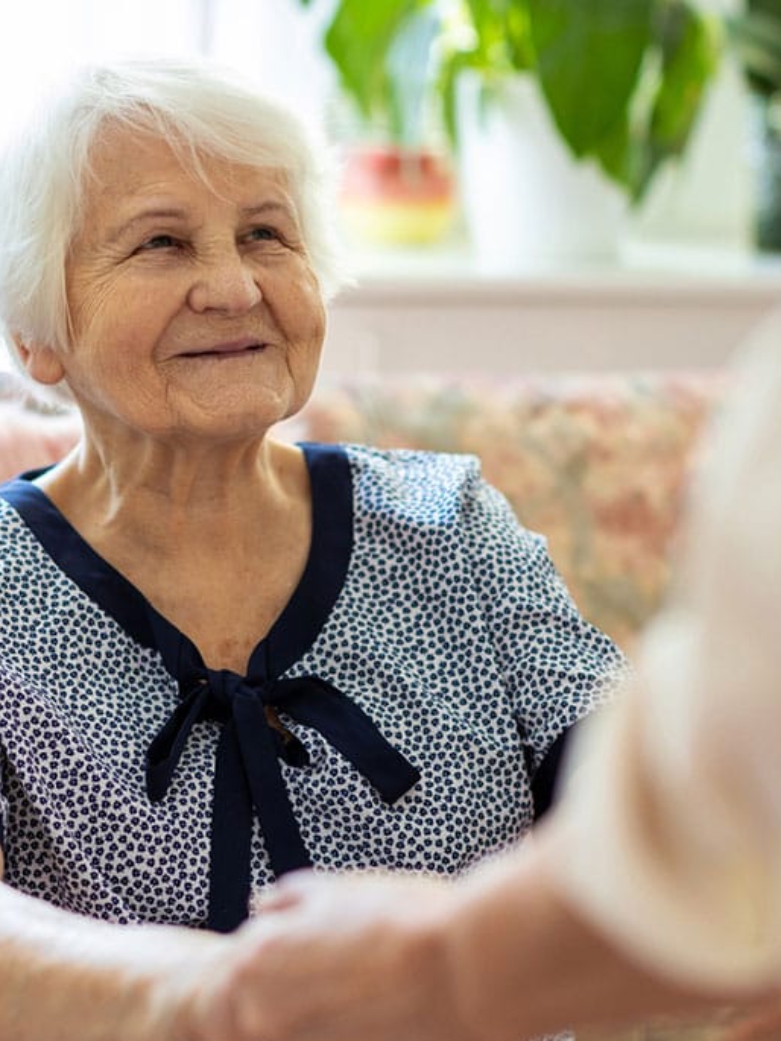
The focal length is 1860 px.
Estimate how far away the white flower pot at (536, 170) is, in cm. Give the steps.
Opposite edges: (529, 80), (529, 271)
Actual span ≈ 31.5 cm
Apparent span = 271 − 80 = 191 px
Distance = focal length × actual span / apparent span = 1860 × 31.5 / 191 = 306.8 cm
